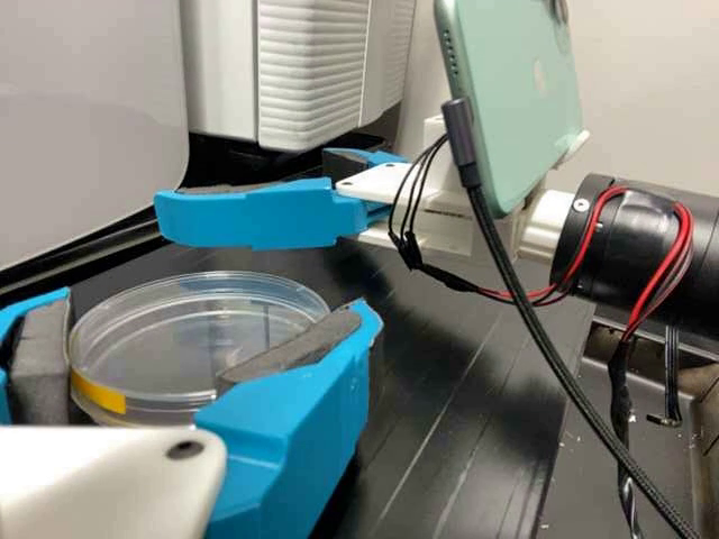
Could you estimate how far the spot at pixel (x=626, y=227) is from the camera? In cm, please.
Estimated at 20.7 cm.
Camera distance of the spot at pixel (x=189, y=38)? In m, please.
Depth: 0.377 m.
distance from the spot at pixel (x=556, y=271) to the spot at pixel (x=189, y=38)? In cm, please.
Best guess: 31.2 cm.
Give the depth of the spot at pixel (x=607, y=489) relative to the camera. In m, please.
Its depth is about 0.399 m.
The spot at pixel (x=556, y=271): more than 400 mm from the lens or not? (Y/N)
N
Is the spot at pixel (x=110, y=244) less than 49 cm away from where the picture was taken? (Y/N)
Y
